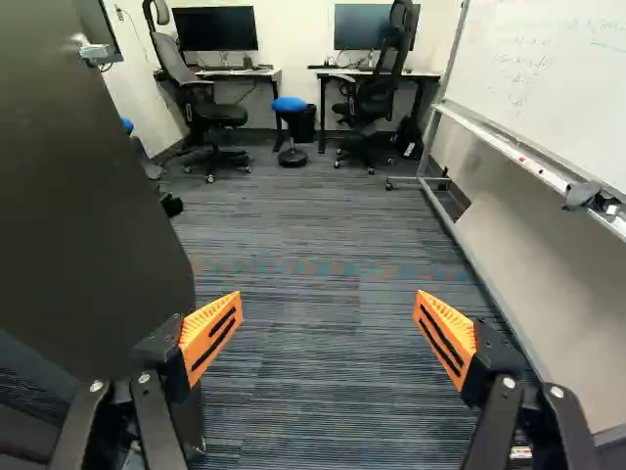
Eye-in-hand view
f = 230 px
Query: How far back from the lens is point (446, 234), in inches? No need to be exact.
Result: 63 in
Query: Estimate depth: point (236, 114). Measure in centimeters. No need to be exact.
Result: 200 cm
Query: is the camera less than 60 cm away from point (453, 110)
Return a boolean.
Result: false
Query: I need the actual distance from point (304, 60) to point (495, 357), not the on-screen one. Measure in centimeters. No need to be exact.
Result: 336 cm
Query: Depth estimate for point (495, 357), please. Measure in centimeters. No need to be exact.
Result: 11 cm
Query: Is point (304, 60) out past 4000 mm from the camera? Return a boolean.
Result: false
